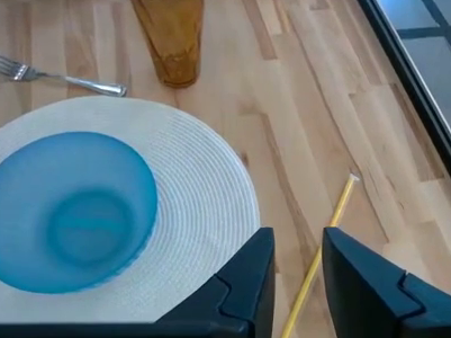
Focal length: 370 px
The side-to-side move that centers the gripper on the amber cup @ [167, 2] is 12.2 centimetres to the left.
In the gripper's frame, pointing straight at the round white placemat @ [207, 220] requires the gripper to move down.
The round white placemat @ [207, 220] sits 34.4 centimetres from the gripper's fingertips.
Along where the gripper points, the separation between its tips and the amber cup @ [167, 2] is 33.3 centimetres.
